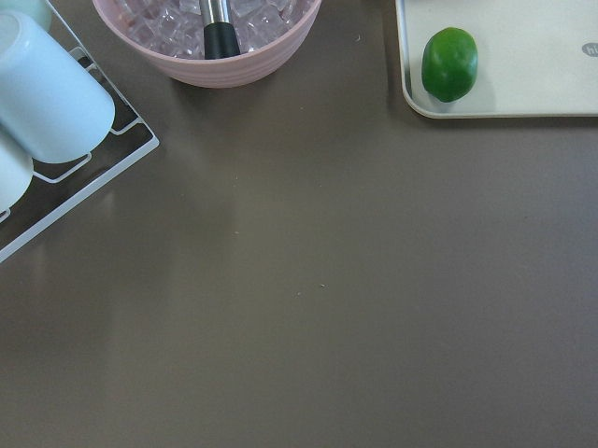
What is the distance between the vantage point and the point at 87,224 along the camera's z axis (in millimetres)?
397

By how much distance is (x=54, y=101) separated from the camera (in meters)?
0.28

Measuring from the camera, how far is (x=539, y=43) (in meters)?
0.44

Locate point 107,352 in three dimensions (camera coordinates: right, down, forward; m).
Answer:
(-0.163, 0.107, 0.370)

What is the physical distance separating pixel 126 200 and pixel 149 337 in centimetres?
12.7

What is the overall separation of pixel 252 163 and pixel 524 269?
26.4 cm

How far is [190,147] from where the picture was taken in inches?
16.33

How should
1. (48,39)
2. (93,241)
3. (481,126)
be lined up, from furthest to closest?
(481,126) → (93,241) → (48,39)

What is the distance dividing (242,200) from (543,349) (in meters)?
0.29

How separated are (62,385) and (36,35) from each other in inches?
10.70

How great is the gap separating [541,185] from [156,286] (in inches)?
14.33

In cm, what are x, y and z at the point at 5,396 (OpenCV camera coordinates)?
(-24.6, 14.2, 36.1)

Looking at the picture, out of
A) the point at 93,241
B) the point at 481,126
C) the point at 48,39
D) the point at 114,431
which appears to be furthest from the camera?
the point at 481,126

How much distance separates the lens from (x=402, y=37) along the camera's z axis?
434 mm

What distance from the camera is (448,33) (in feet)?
1.29

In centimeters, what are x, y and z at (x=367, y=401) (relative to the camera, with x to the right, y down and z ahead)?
(5.6, 14.5, 36.0)

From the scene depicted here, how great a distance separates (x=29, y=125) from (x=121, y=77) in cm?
16.6

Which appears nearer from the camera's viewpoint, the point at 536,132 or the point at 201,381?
the point at 201,381

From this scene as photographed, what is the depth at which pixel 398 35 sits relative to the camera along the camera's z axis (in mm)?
433

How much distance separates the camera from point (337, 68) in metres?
0.43

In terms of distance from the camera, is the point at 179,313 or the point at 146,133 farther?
the point at 146,133

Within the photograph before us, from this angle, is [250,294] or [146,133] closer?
[250,294]

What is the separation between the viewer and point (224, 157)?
0.41m
